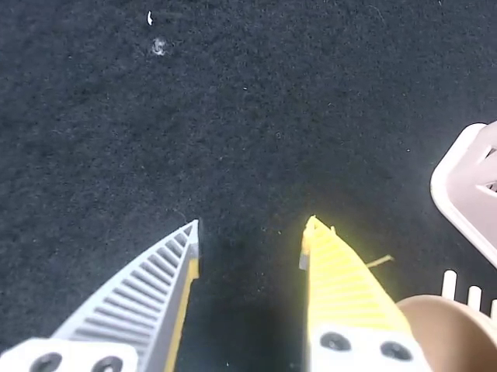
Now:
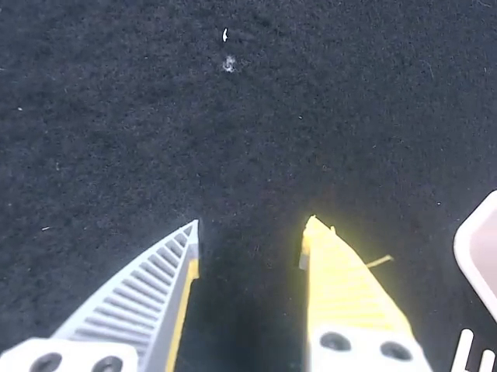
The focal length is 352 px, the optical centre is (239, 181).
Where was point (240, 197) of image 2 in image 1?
[193, 181]
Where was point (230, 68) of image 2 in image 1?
[160, 51]
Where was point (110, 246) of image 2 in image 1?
[63, 256]
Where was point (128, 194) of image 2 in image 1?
[73, 200]
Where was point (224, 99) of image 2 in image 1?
[160, 84]
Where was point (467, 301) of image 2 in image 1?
[453, 243]
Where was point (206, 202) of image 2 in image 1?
[158, 193]
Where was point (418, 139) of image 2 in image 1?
[376, 87]
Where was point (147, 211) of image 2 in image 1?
[97, 213]
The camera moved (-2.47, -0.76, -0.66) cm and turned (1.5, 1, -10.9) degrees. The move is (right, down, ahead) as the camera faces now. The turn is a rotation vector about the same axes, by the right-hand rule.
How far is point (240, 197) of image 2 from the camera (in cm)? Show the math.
Match in image 1: (193, 181)
Lens distortion: small
Without the rotation = (193, 181) rotated by (-1.5, -1, 10.9) degrees = (187, 181)
Parallax in x = 187 - 240 = -53 px
Pixels from centre = 187 - 239 = -52 px
Depth = (focal length · move right - pixels from centre · move ahead) / parallax = (352 · (-2.47) - (-52) · (-0.66)) / (-53) = (-869.44 - 34.32) / (-53) = -903.76 / (-53) = 17.1 cm
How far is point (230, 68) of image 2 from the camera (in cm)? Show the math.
Match in image 1: (160, 51)
Lens distortion: small
Without the rotation = (160, 51) rotated by (-1.5, -1, 10.9) degrees = (179, 48)
Parallax in x = 179 - 230 = -51 px
Pixels from centre = 179 - 239 = -60 px
Depth = (focal length · move right - pixels from centre · move ahead) / parallax = (352 · (-2.47) - (-60) · (-0.66)) / (-51) = (-869.44 - 39.6) / (-51) = -909.04 / (-51) = 17.8 cm
